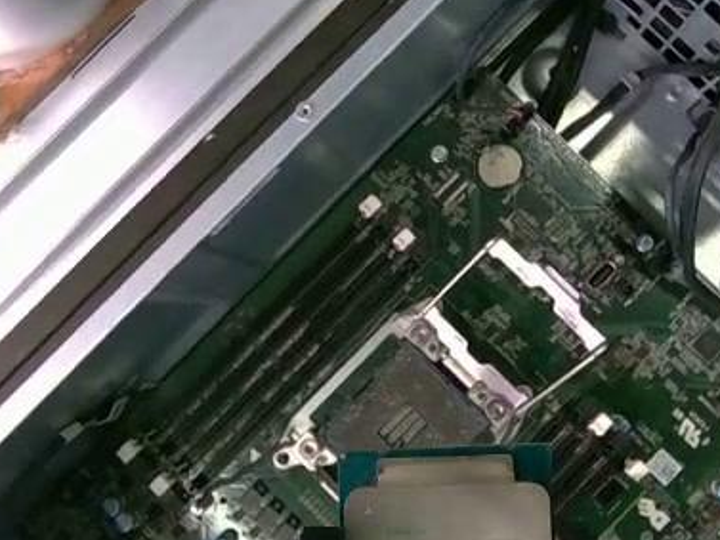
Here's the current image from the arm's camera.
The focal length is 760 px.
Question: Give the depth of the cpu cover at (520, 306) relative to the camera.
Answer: It's roughly 33.5 cm from the lens.

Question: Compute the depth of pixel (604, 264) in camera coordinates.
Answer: About 32.1 cm from the camera.

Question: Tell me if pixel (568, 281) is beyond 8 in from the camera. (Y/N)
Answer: Y

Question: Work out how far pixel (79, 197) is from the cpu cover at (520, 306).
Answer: 21.9 cm or so.

